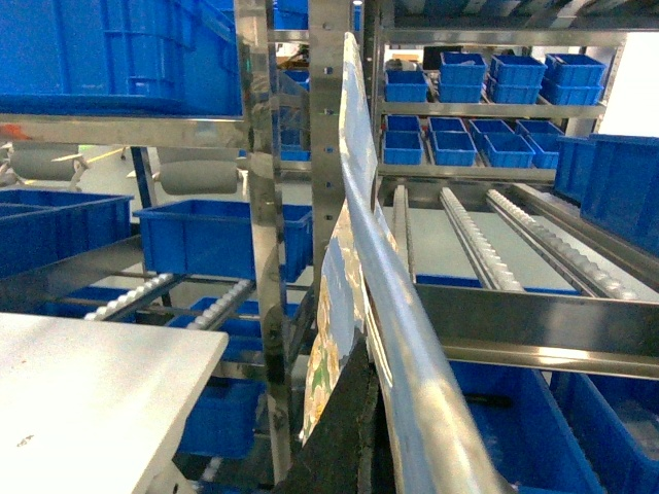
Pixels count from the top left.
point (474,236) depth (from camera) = 83 centimeters
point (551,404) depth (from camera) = 89 centimeters
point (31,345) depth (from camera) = 66 centimeters
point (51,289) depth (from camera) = 103 centimeters
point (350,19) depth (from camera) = 49 centimeters
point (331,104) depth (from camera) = 51 centimeters
